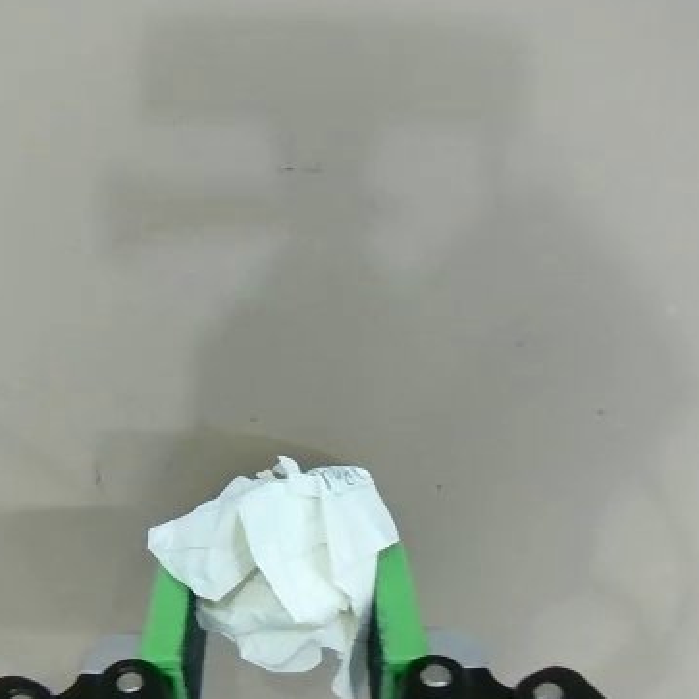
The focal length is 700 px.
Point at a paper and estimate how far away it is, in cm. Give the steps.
Location: (278, 559)
Opposite edges: (149, 534), (371, 588)
Apparent span = sqrt((371 - 149)**2 + (588 - 534)**2) = 228 px
Physical span ~ 4.2 cm
Distance = focal length * physical span / apparent span = 700 * 4.2 / 228 = 12.9 cm
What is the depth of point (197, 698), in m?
0.111
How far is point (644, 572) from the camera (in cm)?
16.1
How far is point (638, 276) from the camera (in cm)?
14.0
